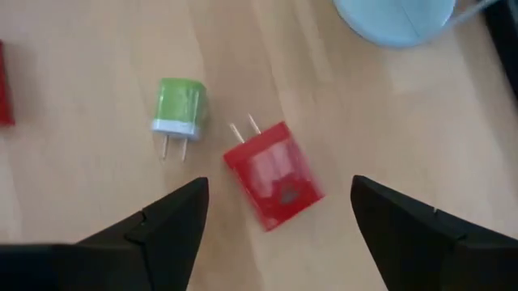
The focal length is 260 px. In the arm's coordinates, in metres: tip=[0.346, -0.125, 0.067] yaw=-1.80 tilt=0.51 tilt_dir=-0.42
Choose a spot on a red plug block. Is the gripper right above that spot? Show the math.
Red plug block: at (273, 175)
Where the gripper would land: (264, 185)
Gap right in the image ≈ 0.006 m
Gap up in the image ≈ 0.006 m
Image right, in the arm's axes = (cos(yaw), sin(yaw)) = (cos(-1.80), sin(-1.80)) = (-0.227, -0.974)
Image up, in the arm's axes = (-sin(yaw), cos(yaw)) = (0.974, -0.227)
Move = gap right × image right + gap up × image up = 0.006 × (-0.227, -0.974) + 0.006 × (0.974, -0.227) = (0.004, -0.007) m
Target = tip + move = (0.346, -0.125) + (0.004, -0.007) = (0.350, -0.132) m
Length of the move = √(0.004² + (-0.007)²) = 0.008 m
Lined up (within 0.02 m)? 0.008 < 0.02, so yes
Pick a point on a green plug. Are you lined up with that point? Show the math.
Green plug: at (179, 109)
Where the gripper would land: (264, 185)
Gap right in the image ≈ -0.054 m
Gap up in the image ≈ 0.045 m
Image right, in the arm's axes = (cos(yaw), sin(yaw)) = (cos(-1.80), sin(-1.80)) = (-0.227, -0.974)
Image up, in the arm's axes = (-sin(yaw), cos(yaw)) = (0.974, -0.227)
Move = gap right × image right + gap up × image up = -0.054 × (-0.227, -0.974) + 0.045 × (0.974, -0.227) = (0.056, 0.042) m
Target = tip + move = (0.346, -0.125) + (0.056, 0.042) = (0.402, -0.083) m
Length of the move = √(0.056² + 0.042²) = 0.070 m
Lined up (within 0.02 m)? 0.070 ≥ 0.02, so no
